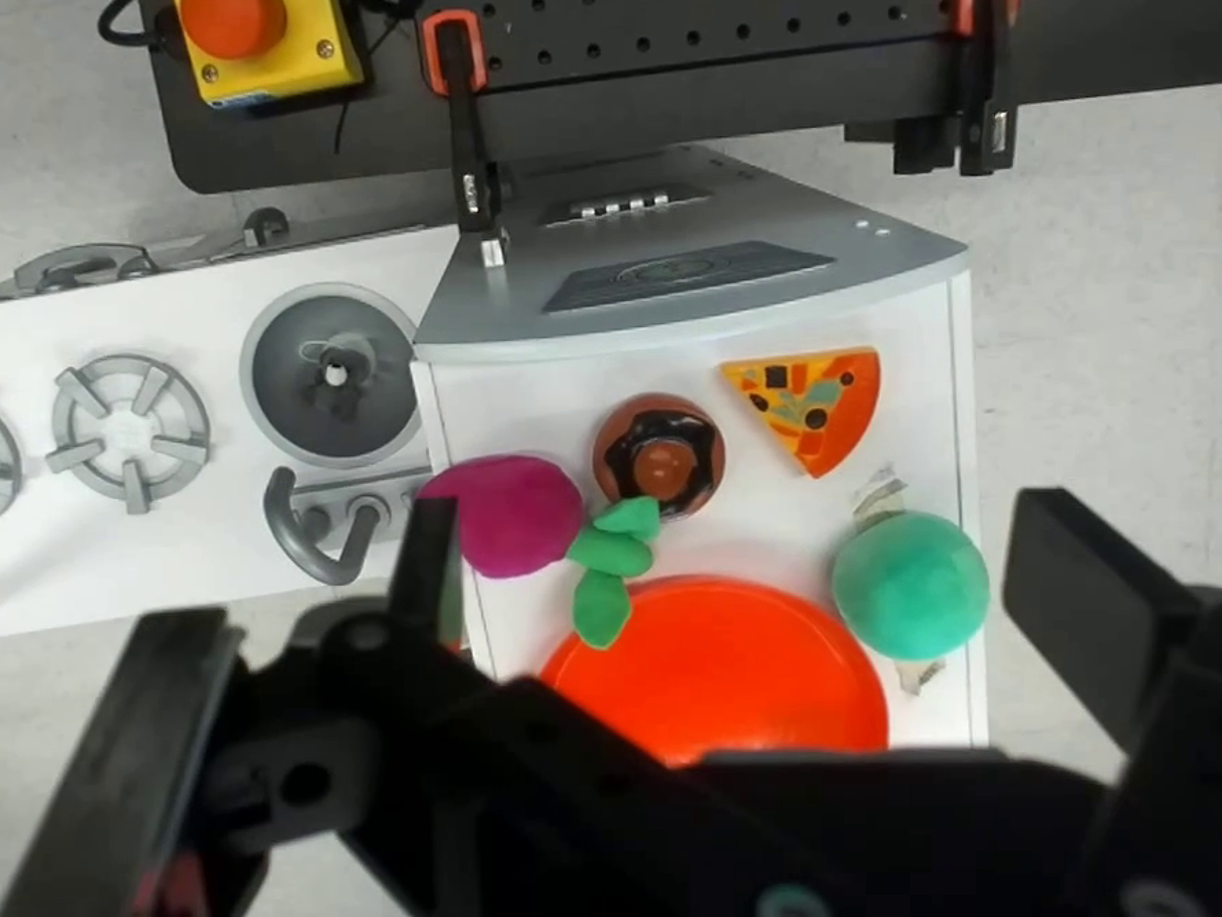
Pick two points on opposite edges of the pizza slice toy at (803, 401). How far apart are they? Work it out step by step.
True span ≈ 5.8 cm
Edges: (798, 355), (811, 475)
Span in pixels = √((811 − 798)² + (475 − 355)²) = 121 px
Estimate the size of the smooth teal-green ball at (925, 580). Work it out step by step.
True span ≈ 6.6 cm
Edges: (845, 621), (979, 554)
Span in pixels = √((979 − 845)² + (621 − 554)²) = 150 px
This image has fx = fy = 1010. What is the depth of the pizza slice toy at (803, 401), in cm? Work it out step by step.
Depth = focal length × true span ÷ span in pixels = 1010 × 5.8 ÷ 121 = 48.4 cm
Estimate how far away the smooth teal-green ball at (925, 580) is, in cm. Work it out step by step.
Depth = focal length × true span ÷ span in pixels = 1010 × 6.6 ÷ 150 = 44.4 cm
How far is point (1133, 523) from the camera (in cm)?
141.8
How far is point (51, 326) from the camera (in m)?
0.86
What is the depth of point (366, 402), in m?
0.90
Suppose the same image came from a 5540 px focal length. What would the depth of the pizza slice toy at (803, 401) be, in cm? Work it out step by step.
Depth = focal length × true span ÷ span in pixels = 5540 × 5.8 ÷ 121 = 265.6 cm
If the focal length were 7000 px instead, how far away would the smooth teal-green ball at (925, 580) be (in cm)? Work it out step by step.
Depth = focal length × true span ÷ span in pixels = 7000 × 6.6 ÷ 150 = 308.0 cm
